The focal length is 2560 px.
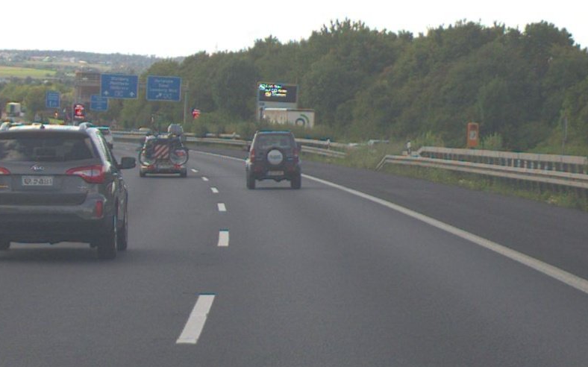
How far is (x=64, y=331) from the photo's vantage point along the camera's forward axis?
20077 mm

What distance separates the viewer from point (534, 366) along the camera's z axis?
17115mm

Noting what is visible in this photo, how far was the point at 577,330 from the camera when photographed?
66.6 ft

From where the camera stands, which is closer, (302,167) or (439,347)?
(439,347)

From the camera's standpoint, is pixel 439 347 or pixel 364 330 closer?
pixel 439 347

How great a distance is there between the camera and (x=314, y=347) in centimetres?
1866

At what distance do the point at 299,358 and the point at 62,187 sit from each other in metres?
12.8

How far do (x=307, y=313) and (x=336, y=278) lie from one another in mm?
5268

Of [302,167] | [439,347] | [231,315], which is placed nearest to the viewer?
[439,347]

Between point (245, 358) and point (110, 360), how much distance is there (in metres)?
0.95

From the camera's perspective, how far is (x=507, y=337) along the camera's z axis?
19.6 metres

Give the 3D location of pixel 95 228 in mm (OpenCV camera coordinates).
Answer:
(-2346, 527, 30255)

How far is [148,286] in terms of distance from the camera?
85.3ft

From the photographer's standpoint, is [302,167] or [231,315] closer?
[231,315]

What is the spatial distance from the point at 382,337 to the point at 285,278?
822cm

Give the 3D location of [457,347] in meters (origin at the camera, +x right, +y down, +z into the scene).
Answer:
(1.19, 1.19, 18.69)

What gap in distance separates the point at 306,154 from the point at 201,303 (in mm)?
51862

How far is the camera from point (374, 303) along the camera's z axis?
77.3 ft

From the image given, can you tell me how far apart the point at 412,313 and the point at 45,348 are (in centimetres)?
485

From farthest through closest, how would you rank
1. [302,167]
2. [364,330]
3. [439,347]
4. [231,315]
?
[302,167] → [231,315] → [364,330] → [439,347]

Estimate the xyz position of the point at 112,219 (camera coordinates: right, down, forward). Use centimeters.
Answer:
(-215, 43, 3033)

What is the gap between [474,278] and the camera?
90.5 ft

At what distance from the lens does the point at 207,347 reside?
728 inches
